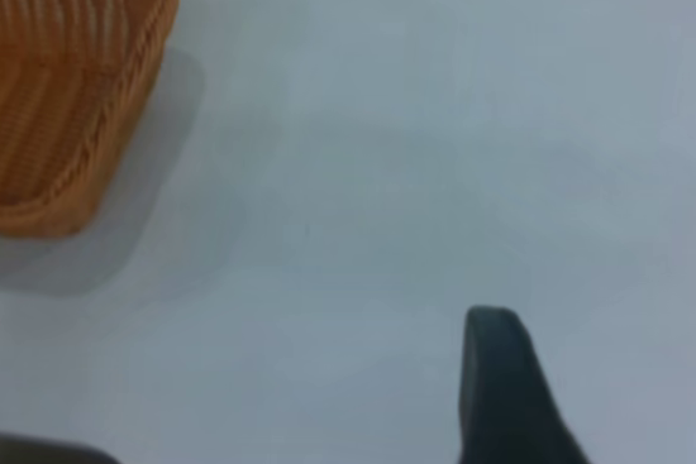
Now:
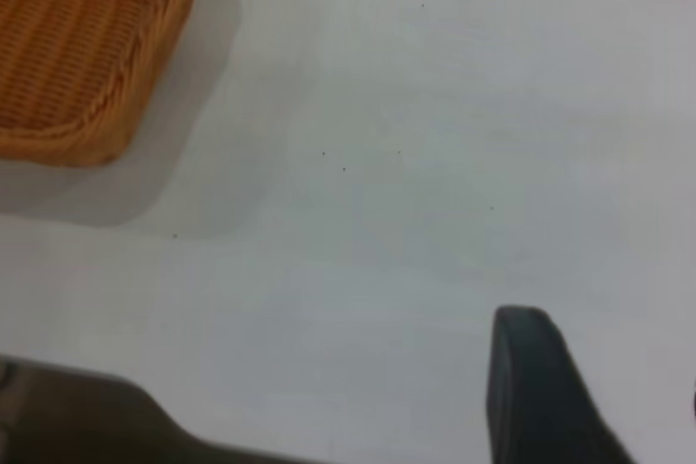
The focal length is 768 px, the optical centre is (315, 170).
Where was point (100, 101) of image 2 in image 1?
[67, 176]
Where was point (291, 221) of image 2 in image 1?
[256, 285]
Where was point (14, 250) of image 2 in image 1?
out of view
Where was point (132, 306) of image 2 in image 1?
[100, 376]
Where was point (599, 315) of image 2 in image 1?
[553, 367]
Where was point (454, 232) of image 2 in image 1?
[414, 290]
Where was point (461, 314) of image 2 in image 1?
[422, 371]
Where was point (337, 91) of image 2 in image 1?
[298, 156]
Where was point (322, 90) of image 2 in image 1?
[283, 155]
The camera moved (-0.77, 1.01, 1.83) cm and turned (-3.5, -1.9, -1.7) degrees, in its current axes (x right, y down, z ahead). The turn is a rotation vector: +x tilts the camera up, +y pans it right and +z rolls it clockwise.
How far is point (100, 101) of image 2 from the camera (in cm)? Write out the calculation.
In image 1: (67, 176)
Lens distortion: small
Without the rotation = (67, 176) rotated by (3.5, 1.9, 1.7) degrees = (95, 122)
Parallax in y = 122 - 101 = 21 px
Pixels from centre = 122 - 170 = -48 px
Depth = (focal length * move down - pixels from centre * move ahead) / parallax = (768 * 1.01 - (-48) * 1.83) / 21 = (775.68 - (-87.84)) / 21 = 863.52 / 21 = 41.1 cm
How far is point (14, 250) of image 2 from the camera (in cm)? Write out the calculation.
In image 1: out of view, so can't triangulate
Depth by eye ~ 45.5 cm
